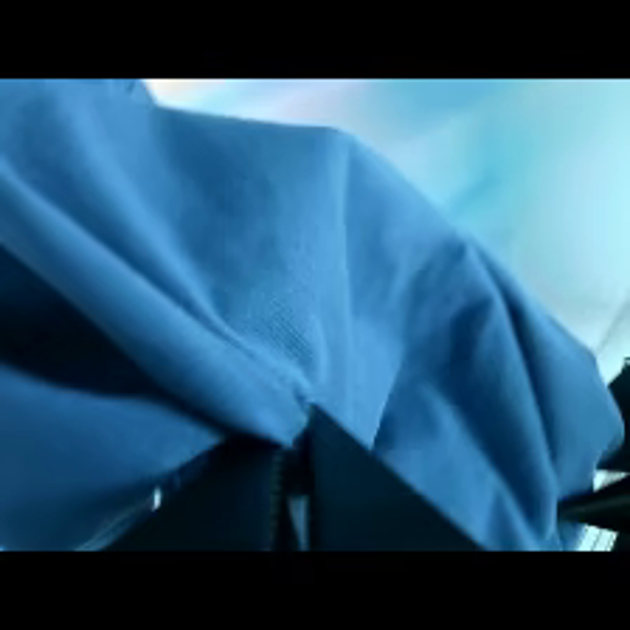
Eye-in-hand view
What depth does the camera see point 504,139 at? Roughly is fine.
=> I'd estimate 38 cm.
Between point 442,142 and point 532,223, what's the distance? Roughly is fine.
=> My estimate is 12 cm.
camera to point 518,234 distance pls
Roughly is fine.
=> 41 cm or so.
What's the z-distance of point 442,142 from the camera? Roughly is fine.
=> 33 cm or so.
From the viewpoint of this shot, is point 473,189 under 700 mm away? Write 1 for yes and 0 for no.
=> 1
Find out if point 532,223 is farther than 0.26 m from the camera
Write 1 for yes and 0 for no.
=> 1
